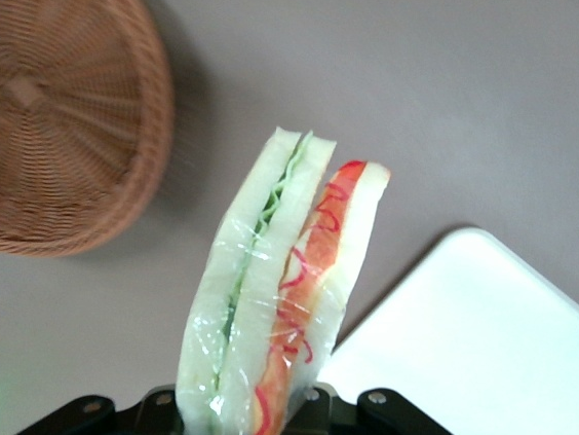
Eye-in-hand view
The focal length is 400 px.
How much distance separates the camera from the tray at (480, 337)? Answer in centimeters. 42.3 cm
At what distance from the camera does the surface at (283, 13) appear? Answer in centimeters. 34.9 cm
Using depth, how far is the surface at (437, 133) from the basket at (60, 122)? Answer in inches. 13.9 in
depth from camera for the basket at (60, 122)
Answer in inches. 15.0 in
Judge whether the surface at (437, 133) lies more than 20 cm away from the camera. Yes
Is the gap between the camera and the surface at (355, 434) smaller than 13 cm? Yes
